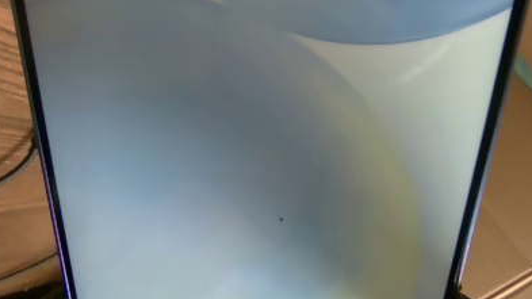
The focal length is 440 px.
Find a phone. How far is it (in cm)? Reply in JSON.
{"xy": [270, 49], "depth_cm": 6.9}
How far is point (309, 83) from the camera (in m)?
0.071
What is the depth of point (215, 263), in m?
0.084
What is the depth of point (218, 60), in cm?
6.9
